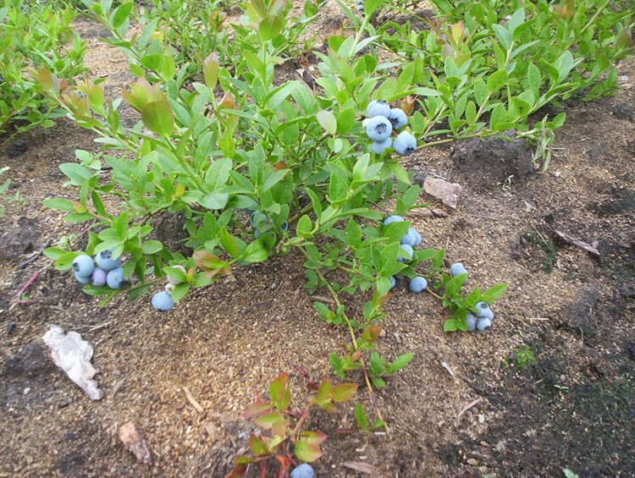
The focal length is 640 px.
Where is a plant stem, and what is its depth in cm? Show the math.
Position in the image: (352, 339)
Endpoints: (303, 248), (389, 431)
Span in pixels = sqrt((389 - 303)^2 + (431 - 248)^2) = 202 px
Physical span ≈ 12.6 cm
Distance = focal length * physical span / span in pixels = 640 * 12.6 / 202 = 39.9 cm
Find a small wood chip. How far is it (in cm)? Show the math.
Position in the image: (577, 242)
Endpoints: (554, 230), (599, 254)
Span in pixels = sqrt((599 - 554)^2 + (254 - 230)^2) = 51 px
Physical span ≈ 4.0 cm
Distance = focal length * physical span / span in pixels = 640 * 4.0 / 51 = 50.2 cm
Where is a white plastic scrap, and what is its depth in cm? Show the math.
Position in the image: (74, 359)
Endpoints: (52, 325), (100, 398)
Span in pixels = sqrt((100 - 52)^2 + (398 - 325)^2) = 87 px
Physical span ≈ 5.4 cm
Distance = focal length * physical span / span in pixels = 640 * 5.4 / 87 = 39.7 cm
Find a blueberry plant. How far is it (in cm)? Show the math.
Position in the image: (288, 425)
Endpoints: (227, 476), (354, 383)
Span in pixels = sqrt((354 - 227)^2 + (476 - 383)^2) = 157 px
Physical span ≈ 8.3 cm
Distance = focal length * physical span / span in pixels = 640 * 8.3 / 157 = 33.8 cm
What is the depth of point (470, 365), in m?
0.412
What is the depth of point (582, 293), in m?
0.463
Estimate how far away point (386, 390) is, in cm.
38.9
